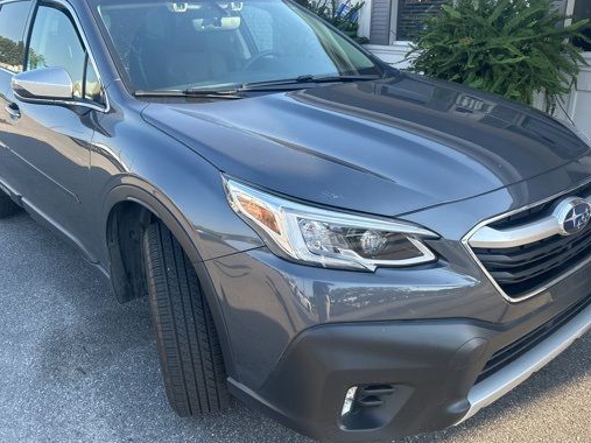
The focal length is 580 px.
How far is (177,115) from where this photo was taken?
7.68ft

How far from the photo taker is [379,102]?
263 cm

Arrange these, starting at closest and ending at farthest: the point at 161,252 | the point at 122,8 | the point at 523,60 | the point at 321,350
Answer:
1. the point at 321,350
2. the point at 161,252
3. the point at 122,8
4. the point at 523,60

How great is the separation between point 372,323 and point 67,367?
174 cm

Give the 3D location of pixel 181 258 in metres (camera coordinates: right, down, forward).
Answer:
(-0.44, 0.14, 2.24)

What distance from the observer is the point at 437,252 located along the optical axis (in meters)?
1.80

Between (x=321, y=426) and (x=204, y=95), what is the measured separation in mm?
1523

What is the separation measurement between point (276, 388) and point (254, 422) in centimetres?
64

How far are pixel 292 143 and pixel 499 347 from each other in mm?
969

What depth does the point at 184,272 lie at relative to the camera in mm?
2213

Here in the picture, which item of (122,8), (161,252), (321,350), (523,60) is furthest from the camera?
(523,60)

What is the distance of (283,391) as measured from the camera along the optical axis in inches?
73.7

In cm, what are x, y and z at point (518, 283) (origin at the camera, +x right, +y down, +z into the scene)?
(72, 20, 194)

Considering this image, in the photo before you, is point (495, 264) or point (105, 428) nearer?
point (495, 264)

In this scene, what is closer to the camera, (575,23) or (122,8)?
(122,8)

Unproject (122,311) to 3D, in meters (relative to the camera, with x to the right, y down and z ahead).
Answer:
(-0.98, 0.51, 3.30)

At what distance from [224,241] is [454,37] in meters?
4.36

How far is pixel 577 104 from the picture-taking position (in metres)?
6.07

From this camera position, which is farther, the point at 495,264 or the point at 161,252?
the point at 161,252

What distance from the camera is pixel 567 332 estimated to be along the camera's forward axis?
86.3 inches

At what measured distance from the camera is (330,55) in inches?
129

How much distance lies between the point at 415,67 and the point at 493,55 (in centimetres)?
81

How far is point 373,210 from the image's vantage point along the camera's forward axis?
181 cm
